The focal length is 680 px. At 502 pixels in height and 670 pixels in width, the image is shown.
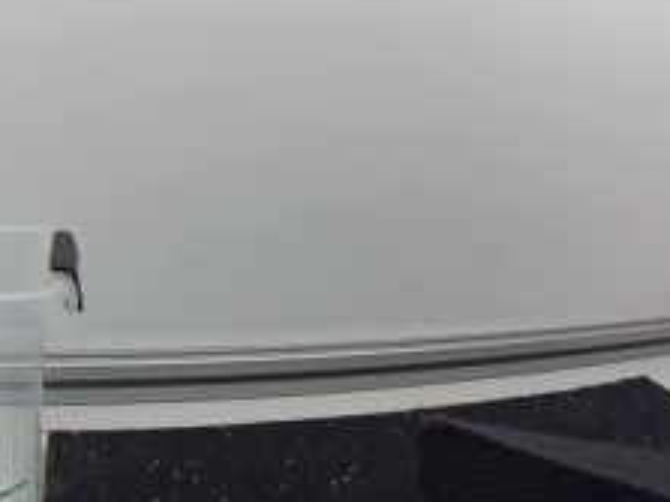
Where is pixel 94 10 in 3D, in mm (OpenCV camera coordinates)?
(-204, -213, 544)

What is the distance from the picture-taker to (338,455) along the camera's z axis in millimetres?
490

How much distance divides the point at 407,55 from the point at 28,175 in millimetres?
381

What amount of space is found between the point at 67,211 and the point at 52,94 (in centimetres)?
10.6

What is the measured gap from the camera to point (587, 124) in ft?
2.502

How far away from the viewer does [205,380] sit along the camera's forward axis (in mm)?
605

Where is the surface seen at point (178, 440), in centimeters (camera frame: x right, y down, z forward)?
(-11.4, 14.3, 48.9)

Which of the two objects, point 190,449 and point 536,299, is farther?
point 536,299

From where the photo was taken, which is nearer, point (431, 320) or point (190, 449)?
point (190, 449)

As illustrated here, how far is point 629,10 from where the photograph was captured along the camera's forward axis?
0.760m

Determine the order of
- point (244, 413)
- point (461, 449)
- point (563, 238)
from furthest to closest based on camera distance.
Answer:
point (563, 238), point (244, 413), point (461, 449)

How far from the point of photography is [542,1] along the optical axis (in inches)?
27.92

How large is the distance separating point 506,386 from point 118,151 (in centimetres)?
45.4

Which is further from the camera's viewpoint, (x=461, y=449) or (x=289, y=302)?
(x=289, y=302)

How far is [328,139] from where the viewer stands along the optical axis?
648 mm

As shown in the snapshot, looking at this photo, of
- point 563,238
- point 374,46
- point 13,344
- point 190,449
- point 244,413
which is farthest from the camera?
point 563,238

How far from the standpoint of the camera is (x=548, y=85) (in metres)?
0.731

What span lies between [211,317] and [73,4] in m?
0.318

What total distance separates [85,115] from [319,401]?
0.337 metres

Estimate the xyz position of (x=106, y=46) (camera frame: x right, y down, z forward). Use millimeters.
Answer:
(-195, -181, 555)

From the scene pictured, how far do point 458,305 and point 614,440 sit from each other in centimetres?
25.0

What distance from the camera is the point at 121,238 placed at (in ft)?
1.951

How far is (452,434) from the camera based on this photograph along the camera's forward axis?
0.098 meters
